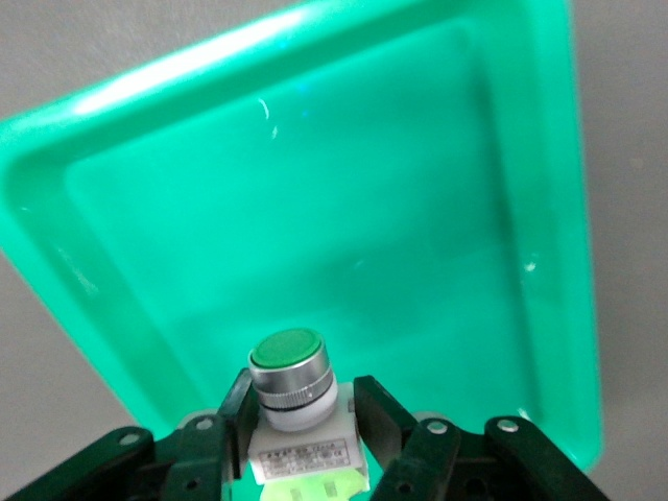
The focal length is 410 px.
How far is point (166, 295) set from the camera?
22.7 centimetres

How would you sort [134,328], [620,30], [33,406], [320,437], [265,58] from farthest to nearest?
[33,406], [134,328], [620,30], [265,58], [320,437]

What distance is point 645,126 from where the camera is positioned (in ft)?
0.67

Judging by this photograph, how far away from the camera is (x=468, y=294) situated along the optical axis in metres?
0.24

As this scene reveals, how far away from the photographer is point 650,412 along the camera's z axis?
0.29 m

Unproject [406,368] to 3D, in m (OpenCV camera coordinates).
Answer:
(0.044, 0.073, 0.259)

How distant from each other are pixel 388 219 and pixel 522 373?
0.478 ft

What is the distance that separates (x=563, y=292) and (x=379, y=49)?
15.3 cm

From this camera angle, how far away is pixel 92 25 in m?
0.17

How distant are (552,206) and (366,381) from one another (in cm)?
12.3

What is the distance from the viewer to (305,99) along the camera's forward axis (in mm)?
188

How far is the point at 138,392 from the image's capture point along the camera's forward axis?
22.4 centimetres

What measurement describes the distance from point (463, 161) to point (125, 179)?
16.9 centimetres

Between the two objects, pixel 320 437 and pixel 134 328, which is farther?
pixel 134 328

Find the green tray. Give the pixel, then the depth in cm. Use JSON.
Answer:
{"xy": [313, 198], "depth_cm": 20.8}

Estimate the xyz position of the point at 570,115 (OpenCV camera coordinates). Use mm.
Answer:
(99, -60, 171)

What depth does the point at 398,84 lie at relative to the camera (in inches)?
7.37

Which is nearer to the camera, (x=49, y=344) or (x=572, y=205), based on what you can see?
(x=572, y=205)
